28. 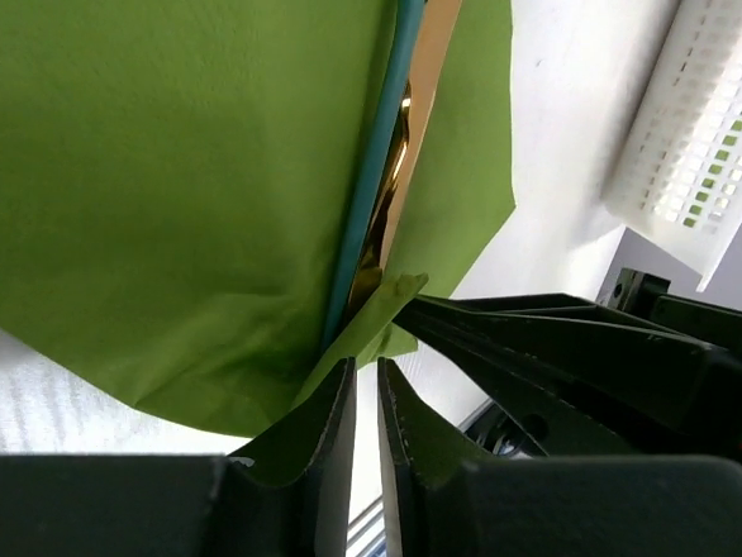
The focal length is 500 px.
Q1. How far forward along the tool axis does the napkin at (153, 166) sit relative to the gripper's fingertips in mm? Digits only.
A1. 9

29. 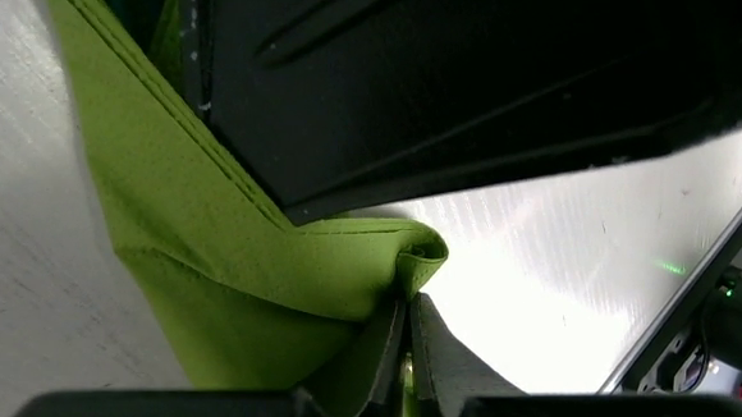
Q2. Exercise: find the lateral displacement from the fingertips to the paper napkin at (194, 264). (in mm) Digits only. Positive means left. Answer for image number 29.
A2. 41

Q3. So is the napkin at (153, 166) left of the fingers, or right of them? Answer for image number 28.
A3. left

